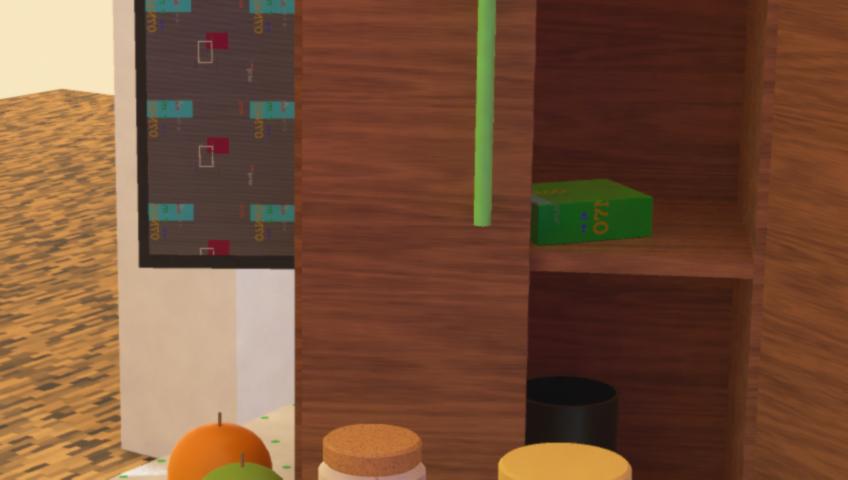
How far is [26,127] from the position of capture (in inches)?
271.23

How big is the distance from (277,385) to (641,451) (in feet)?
6.706

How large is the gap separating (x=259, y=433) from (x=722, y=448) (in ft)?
1.255

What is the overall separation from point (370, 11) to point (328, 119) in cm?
7.5

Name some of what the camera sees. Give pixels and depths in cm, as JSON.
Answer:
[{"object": "jar", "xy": [372, 454], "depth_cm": 121.0}]

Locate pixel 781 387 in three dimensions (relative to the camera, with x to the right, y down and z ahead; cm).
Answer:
(23.1, 9.5, 129.6)

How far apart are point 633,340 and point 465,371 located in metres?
0.236

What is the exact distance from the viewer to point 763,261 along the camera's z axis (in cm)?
129.9

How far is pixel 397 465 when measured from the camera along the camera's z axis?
1.215m

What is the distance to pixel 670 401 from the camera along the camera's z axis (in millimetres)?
1523

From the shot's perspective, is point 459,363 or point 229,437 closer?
point 459,363

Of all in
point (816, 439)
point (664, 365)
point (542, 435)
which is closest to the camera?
point (816, 439)

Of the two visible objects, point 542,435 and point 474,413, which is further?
point 542,435

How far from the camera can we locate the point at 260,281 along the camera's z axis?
3.447m

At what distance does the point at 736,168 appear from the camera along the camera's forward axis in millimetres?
1479

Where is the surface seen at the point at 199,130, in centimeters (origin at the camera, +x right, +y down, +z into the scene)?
(-18.2, -8.9, 162.9)

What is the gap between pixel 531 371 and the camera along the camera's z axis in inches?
60.15

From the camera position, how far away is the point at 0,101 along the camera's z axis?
7427 millimetres
